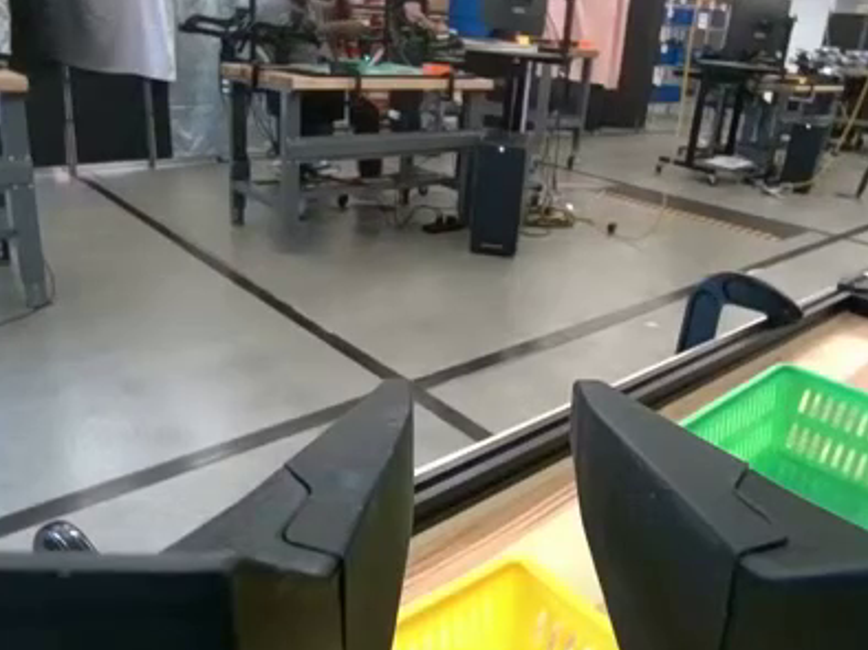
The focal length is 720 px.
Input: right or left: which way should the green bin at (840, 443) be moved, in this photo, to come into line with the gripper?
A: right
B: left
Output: B
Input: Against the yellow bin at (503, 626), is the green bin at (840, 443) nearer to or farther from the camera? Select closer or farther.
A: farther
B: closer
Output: A
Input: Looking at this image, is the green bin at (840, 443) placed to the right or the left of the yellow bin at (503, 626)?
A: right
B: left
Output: A
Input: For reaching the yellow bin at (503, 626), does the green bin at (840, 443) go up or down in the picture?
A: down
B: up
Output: A
